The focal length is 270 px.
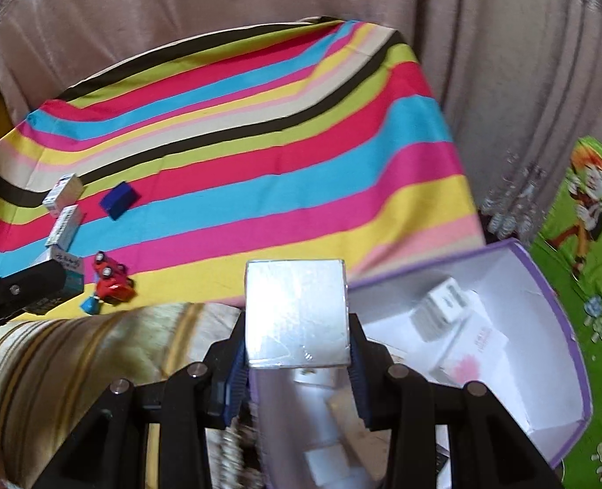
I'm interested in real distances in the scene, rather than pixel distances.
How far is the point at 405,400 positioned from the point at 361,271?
160mm

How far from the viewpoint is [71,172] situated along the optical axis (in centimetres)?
40.1

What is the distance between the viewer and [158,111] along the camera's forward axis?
19.77 inches

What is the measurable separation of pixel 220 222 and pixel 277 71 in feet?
1.390

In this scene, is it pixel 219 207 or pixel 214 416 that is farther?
pixel 219 207

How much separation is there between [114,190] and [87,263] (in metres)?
0.102

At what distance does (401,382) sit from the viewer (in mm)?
67

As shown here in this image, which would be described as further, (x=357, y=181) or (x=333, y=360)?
(x=357, y=181)

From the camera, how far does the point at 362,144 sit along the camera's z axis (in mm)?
303

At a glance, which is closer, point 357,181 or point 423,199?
point 423,199

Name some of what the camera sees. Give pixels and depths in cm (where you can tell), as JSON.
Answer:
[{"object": "square white cellophane-wrapped box", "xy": [297, 311], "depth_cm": 10.1}, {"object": "open purple-edged white cardboard box", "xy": [558, 309]}]

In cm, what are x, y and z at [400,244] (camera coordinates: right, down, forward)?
(8.6, 0.0, 22.4)

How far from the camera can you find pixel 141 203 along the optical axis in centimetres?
30.9

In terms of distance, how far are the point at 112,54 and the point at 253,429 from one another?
79.8 cm

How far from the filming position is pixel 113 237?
0.905ft

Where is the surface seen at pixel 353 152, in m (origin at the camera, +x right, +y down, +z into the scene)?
(0.062, -0.109, 0.304)

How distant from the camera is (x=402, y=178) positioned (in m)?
0.232

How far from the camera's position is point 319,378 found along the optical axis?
23.7 centimetres
